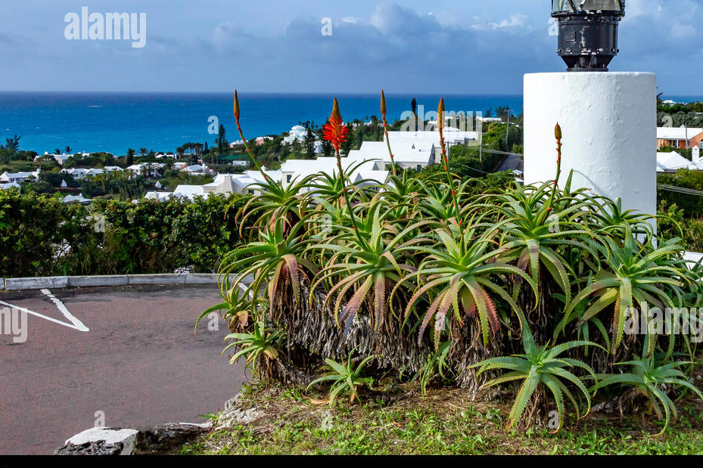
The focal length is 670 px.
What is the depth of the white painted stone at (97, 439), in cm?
343.9
